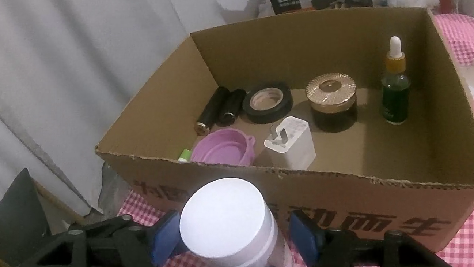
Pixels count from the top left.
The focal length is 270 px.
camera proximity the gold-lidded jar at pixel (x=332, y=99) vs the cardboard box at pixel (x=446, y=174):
cardboard box
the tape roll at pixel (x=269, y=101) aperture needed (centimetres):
6.1
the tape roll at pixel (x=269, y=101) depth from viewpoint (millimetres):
340
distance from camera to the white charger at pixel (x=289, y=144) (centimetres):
23.2
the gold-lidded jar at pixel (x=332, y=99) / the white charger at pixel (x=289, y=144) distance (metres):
0.071
